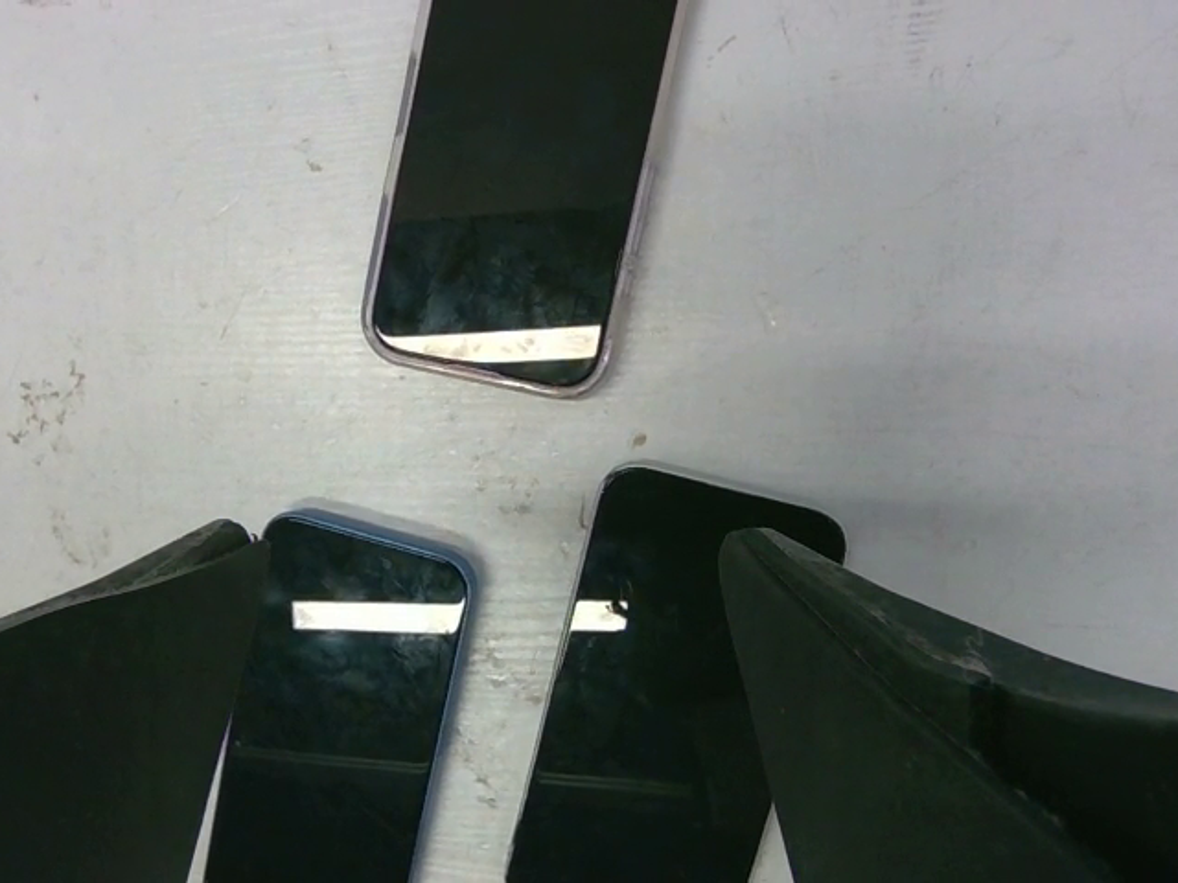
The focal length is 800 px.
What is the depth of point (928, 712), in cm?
8.0
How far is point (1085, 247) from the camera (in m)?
0.211
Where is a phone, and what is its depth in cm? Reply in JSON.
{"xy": [534, 92], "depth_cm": 22.7}
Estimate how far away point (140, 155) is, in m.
0.261
